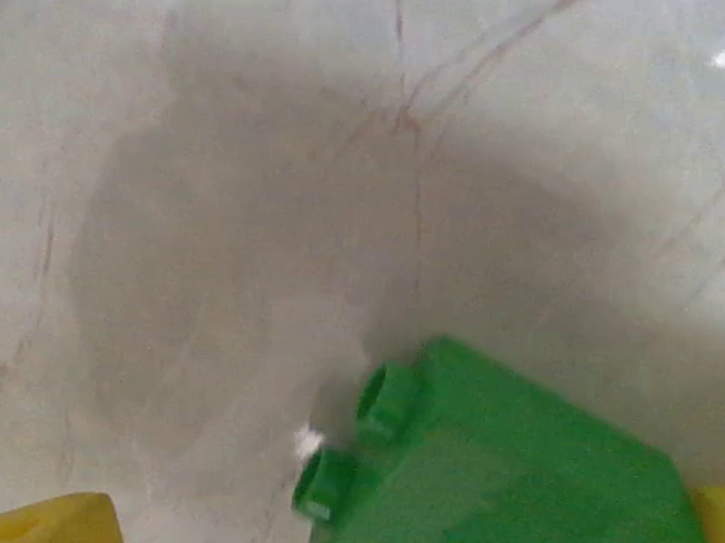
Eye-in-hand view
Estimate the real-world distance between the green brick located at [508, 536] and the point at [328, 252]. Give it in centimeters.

about 4.0 centimeters

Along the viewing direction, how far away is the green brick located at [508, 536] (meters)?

about 0.082 meters

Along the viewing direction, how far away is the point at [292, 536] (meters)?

about 0.105 meters

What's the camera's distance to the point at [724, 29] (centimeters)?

about 6.7 centimeters

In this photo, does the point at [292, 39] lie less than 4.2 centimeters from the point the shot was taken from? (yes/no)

no

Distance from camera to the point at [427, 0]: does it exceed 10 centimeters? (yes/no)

no

